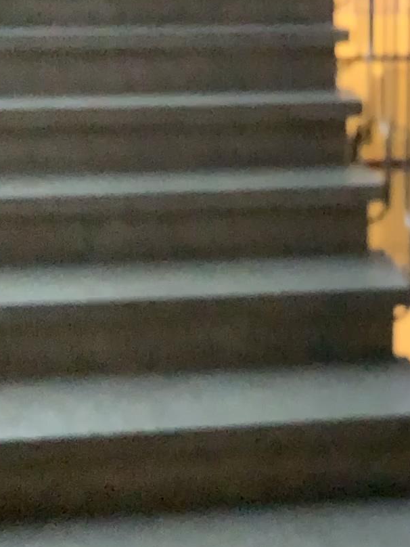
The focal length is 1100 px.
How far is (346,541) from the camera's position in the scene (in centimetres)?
182

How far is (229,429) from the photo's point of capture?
1.94 metres

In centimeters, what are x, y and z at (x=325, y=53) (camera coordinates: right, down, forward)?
(33, -61, 306)

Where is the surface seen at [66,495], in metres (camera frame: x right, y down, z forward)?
(-0.24, 0.39, 1.96)

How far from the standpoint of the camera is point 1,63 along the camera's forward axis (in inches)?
118

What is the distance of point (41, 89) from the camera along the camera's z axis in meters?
2.93

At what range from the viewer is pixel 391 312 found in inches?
86.9

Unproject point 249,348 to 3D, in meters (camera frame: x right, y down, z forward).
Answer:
(0.09, 0.15, 2.22)

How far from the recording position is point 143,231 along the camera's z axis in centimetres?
246

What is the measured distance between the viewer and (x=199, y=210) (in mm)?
2465

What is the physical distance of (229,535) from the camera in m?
1.87

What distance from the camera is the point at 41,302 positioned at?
225 centimetres
